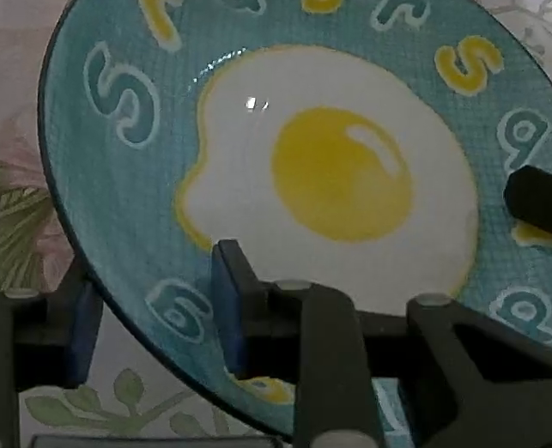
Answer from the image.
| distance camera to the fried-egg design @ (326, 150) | 21 cm |
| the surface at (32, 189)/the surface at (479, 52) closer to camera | The surface at (32, 189) |
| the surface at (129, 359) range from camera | 20 cm |
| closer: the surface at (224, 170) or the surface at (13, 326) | The surface at (13, 326) |
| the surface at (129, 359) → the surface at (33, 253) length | 5 cm |
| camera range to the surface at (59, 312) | 10 cm |
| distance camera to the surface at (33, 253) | 19 cm |
